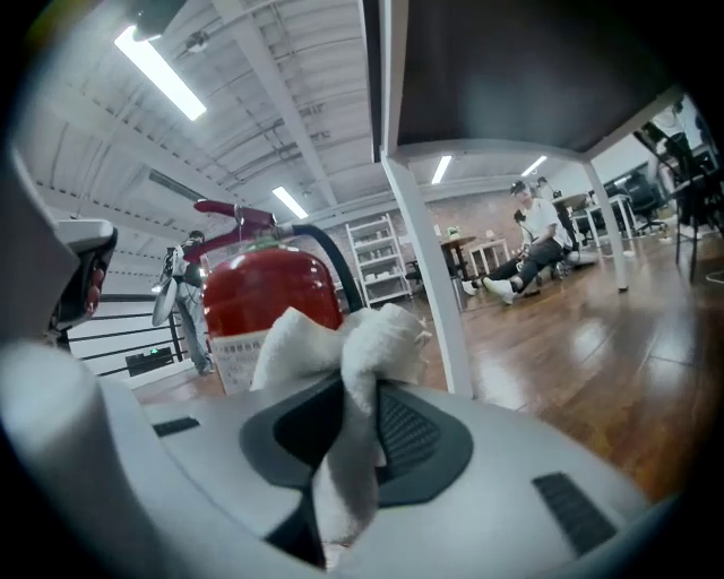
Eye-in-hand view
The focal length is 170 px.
The distance from the camera to the spot at <329, 143> is 235 centimeters.
The estimated depth of the spot at <317, 193> from the camera is 364 centimeters.
The camera sees the spot at <399, 277> at a depth of 416 centimeters.
In the depth comparison of the spot at <337, 148> and the spot at <306, 187>, the closer one is the spot at <337, 148>.
The spot at <313, 183> has a depth from the camera of 327 centimeters.
The estimated depth of the spot at <301, 188> from the camera is 331 centimeters.
